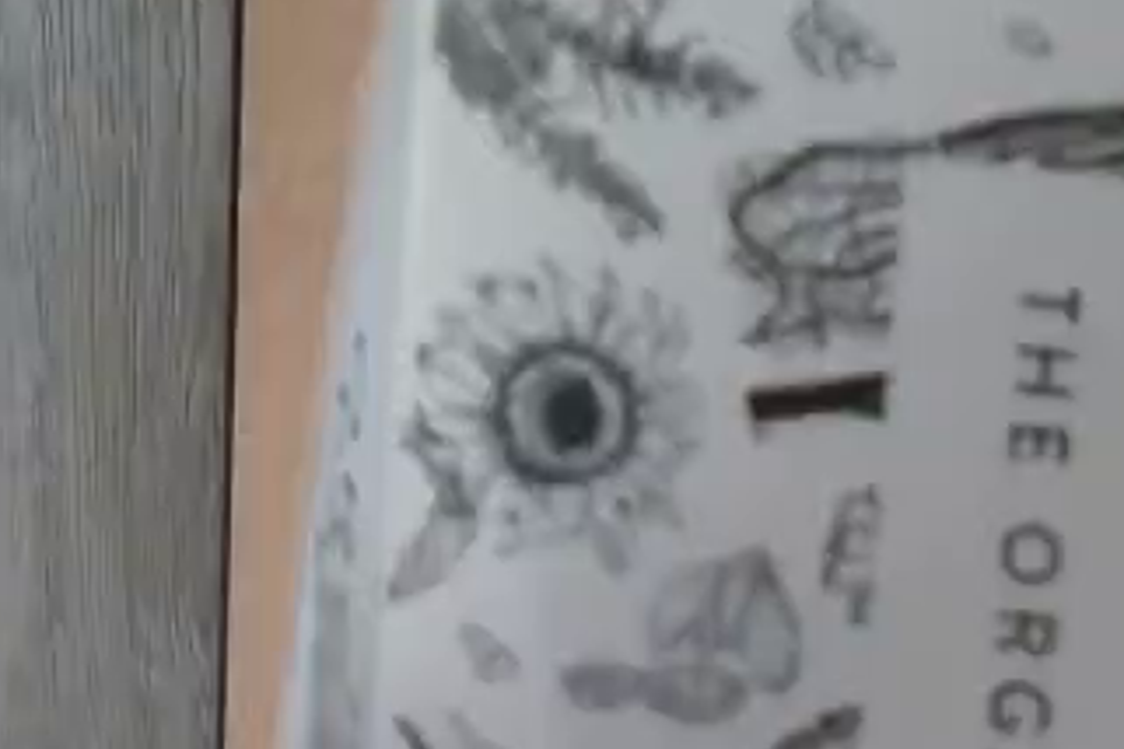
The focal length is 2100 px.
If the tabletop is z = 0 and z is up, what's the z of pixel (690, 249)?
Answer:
7.2 inches
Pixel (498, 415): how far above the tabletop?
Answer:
7.2 inches
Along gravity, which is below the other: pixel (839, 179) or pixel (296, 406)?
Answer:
Pixel (296, 406)
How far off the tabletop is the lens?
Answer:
11.3 inches
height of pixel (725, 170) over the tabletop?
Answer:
7.2 inches
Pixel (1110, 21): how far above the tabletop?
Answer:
7.2 inches
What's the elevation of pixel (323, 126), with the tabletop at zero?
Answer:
0.0 inches
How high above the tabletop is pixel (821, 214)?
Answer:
7.2 inches
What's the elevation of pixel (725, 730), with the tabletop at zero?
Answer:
7.3 inches
